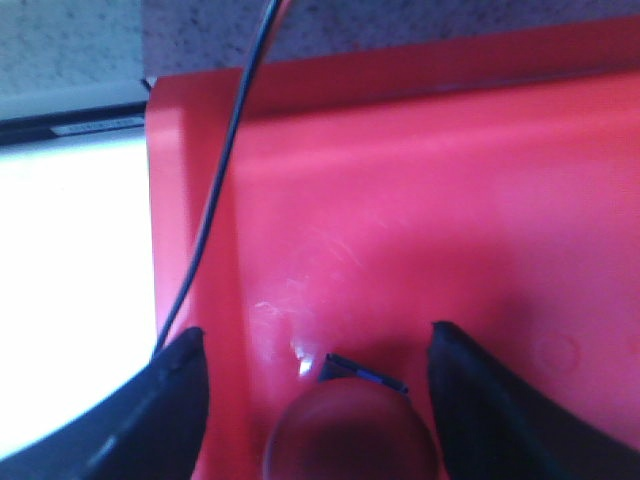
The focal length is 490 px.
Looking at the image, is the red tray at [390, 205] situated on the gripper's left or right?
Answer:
For the red tray at [390, 205], it's right.
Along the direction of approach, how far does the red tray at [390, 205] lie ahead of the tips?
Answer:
8.7 centimetres.
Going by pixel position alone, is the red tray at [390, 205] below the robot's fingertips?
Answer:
No.
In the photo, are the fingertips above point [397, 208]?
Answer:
No.
